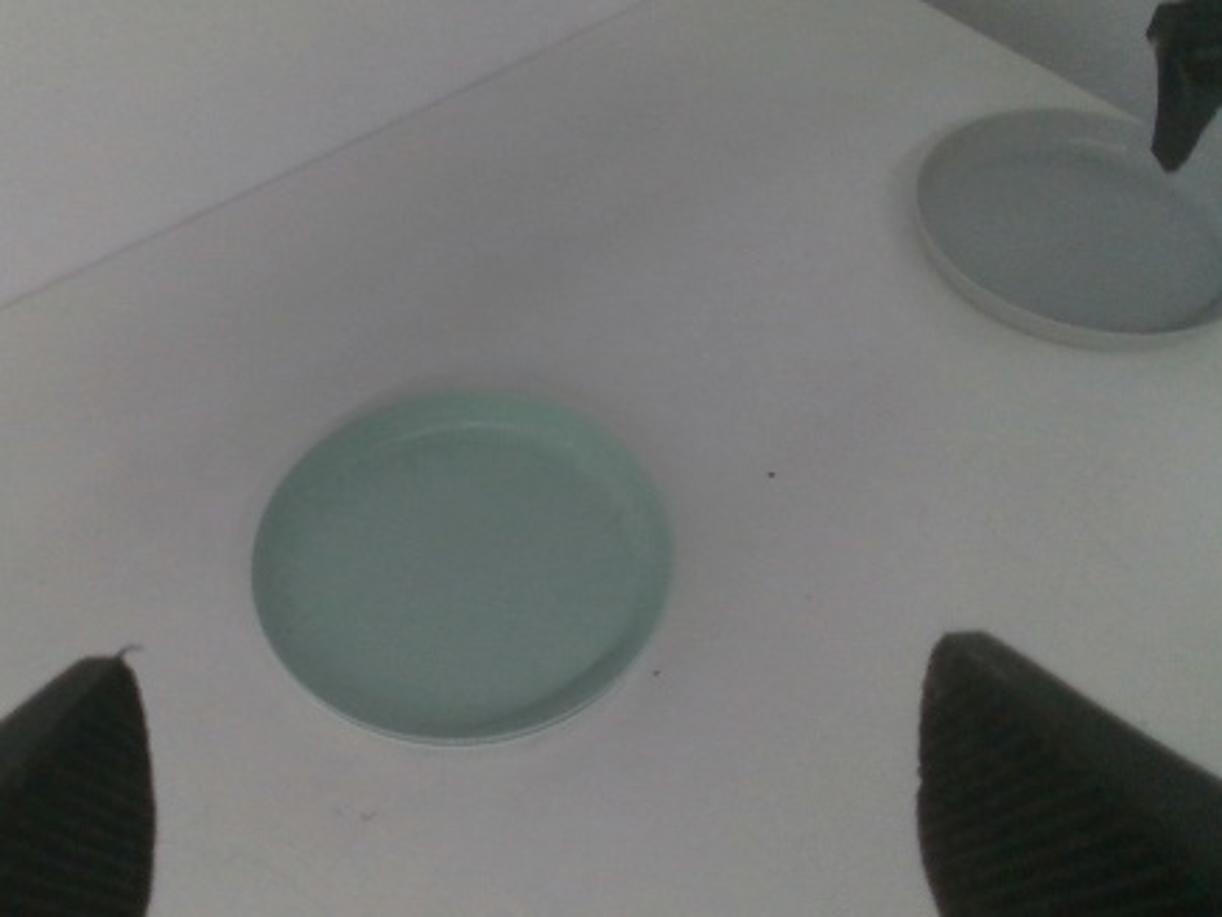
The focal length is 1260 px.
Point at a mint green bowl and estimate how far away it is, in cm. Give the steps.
Location: (459, 568)
Edges: (253, 564), (669, 564)
Apparent size = 669 − 253 = 416 px
Actual size ≈ 18.5 cm
Distance = focal length × actual size / apparent size = 1260 × 18.5 / 416 = 56.0 cm
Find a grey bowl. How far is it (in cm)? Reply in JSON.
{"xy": [1086, 225], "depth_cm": 69.5}
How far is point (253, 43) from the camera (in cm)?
68.4
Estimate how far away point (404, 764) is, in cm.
51.5
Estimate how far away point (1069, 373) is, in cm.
63.1
